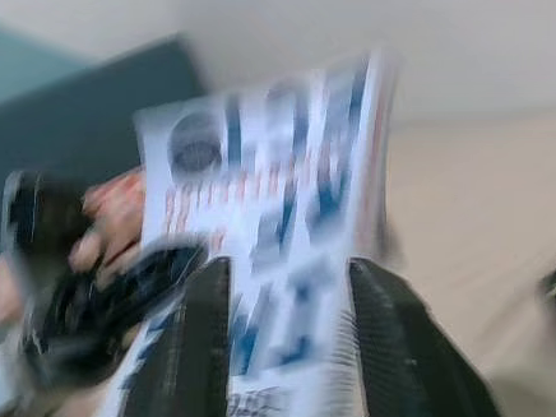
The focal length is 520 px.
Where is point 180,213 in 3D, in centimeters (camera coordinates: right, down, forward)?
(-6.2, 0.3, 32.6)

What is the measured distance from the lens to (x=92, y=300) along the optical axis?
0.31 metres

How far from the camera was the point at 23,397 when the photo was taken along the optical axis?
319 millimetres

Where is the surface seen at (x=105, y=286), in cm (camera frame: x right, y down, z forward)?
(-10.8, 4.8, 31.7)

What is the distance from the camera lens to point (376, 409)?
8.8 centimetres

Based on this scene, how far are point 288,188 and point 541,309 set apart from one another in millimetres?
333

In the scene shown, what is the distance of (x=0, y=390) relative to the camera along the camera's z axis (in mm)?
323

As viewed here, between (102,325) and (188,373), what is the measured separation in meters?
0.26

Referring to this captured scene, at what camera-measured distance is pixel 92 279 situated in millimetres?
326

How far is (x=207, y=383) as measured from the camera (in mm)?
72

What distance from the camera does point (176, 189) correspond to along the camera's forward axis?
334mm

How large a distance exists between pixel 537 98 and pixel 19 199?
82.9cm

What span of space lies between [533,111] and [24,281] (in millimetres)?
841

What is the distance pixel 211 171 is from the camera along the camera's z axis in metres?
0.32

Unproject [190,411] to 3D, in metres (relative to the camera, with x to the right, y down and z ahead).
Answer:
(-0.012, 0.027, 0.068)

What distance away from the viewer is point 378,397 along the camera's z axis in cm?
8.8
